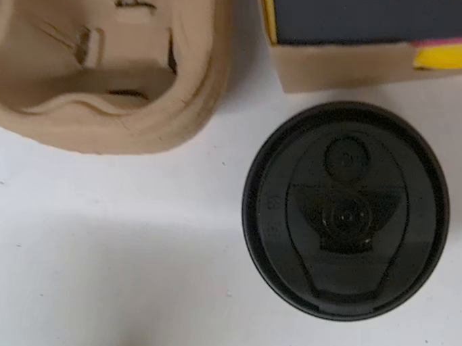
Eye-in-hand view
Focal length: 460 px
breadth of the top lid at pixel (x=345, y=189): 85 mm
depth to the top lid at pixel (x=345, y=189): 190 mm
